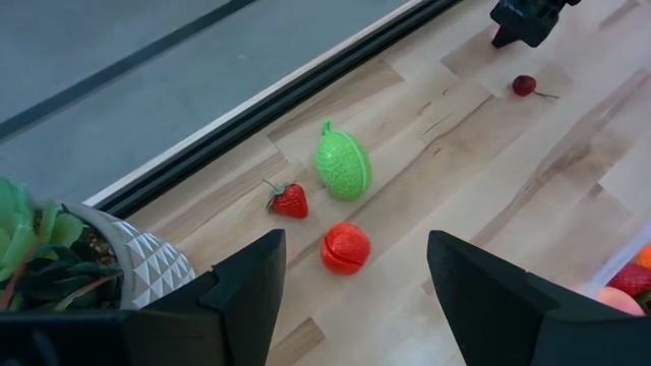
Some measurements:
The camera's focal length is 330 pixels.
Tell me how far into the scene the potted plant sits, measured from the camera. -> 0.161 m
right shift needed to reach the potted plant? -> No
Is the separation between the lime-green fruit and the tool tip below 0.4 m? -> Yes
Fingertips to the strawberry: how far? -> 0.199 m
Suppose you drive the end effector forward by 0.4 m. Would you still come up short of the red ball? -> No
